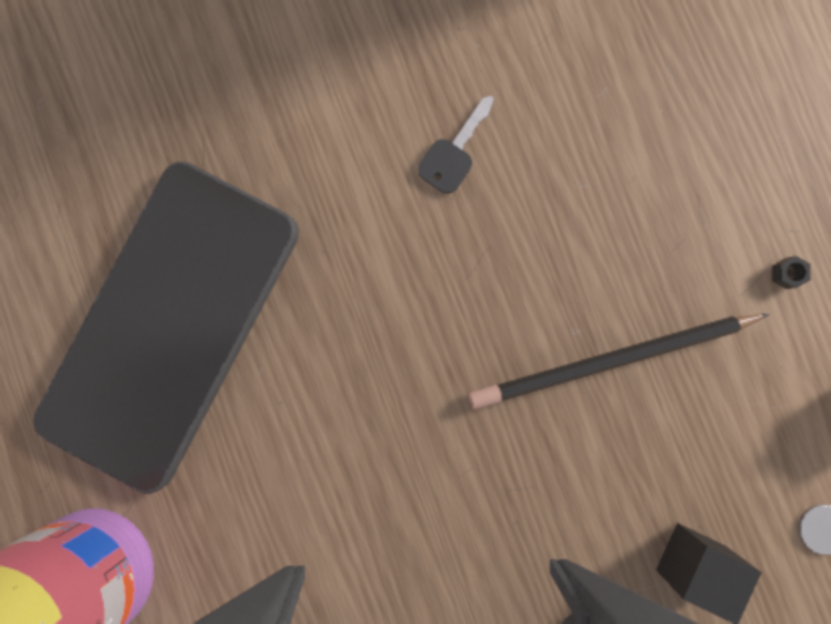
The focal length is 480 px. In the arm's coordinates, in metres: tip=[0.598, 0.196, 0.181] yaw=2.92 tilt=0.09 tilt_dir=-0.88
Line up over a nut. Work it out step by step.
Nut: pixel (799, 268)
Where the gripper would land: (428, 476)
Error right in the picture: about 0.170 m
Error up in the picture: about 0.096 m
Picture right, in the arm's axes = (cos(yaw), sin(yaw)) = (cos(2.92), sin(2.92)) = (-0.976, 0.220)
Picture up, in the arm's axes = (-sin(yaw), cos(yaw)) = (-0.220, -0.976)
Move = error right * picture right + error up * picture up = 0.170 * (-0.976, 0.220) + 0.096 * (-0.220, -0.976) = (-0.187, -0.056) m
Target = tip + move = (0.598, 0.196) + (-0.187, -0.056) = (0.411, 0.140) m
Length of the move = sqrt((-0.187)^2 + (-0.056)^2) = 0.195 m
Lined up before the move (within 0.02 m)? 0.195 >= 0.02, so no
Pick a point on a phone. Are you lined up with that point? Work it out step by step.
Phone: pixel (166, 327)
Where the gripper would land: (428, 476)
Error right in the picture: about -0.121 m
Error up in the picture: about 0.070 m
Picture right, in the arm's axes = (cos(yaw), sin(yaw)) = (cos(2.92), sin(2.92)) = (-0.976, 0.220)
Picture up, in the arm's axes = (-sin(yaw), cos(yaw)) = (-0.220, -0.976)
Move = error right * picture right + error up * picture up = -0.121 * (-0.976, 0.220) + 0.070 * (-0.220, -0.976) = (0.103, -0.095) m
Target = tip + move = (0.598, 0.196) + (0.103, -0.095) = (0.701, 0.101) m
Length of the move = sqrt(0.103^2 + (-0.095)^2) = 0.140 m
Lined up (within 0.02 m)? 0.140 >= 0.02, so no
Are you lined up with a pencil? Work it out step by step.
Pencil: pixel (611, 359)
Where the gripper would land: (428, 476)
Error right in the picture: about 0.083 m
Error up in the picture: about 0.055 m
Picture right, in the arm's axes = (cos(yaw), sin(yaw)) = (cos(2.92), sin(2.92)) = (-0.976, 0.220)
Picture up, in the arm's axes = (-sin(yaw), cos(yaw)) = (-0.220, -0.976)
Move = error right * picture right + error up * picture up = 0.083 * (-0.976, 0.220) + 0.055 * (-0.220, -0.976) = (-0.093, -0.035) m
Target = tip + move = (0.598, 0.196) + (-0.093, -0.035) = (0.505, 0.161) m
Length of the move = sqrt((-0.093)^2 + (-0.035)^2) = 0.099 m
Lined up (within 0.02 m)? 0.099 >= 0.02, so no
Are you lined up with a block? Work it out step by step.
Block: pixel (708, 574)
Where the gripper would land: (428, 476)
Error right in the picture: about 0.115 m
Error up in the picture: about -0.033 m
Picture right, in the arm's axes = (cos(yaw), sin(yaw)) = (cos(2.92), sin(2.92)) = (-0.976, 0.220)
Picture up, in the arm's axes = (-sin(yaw), cos(yaw)) = (-0.220, -0.976)
Move = error right * picture right + error up * picture up = 0.115 * (-0.976, 0.220) + (-0.033) * (-0.220, -0.976) = (-0.105, 0.058) m
Target = tip + move = (0.598, 0.196) + (-0.105, 0.058) = (0.493, 0.254) m
Length of the move = sqrt((-0.105)^2 + 0.058^2) = 0.120 m
Lined up (within 0.02 m)? 0.120 >= 0.02, so no
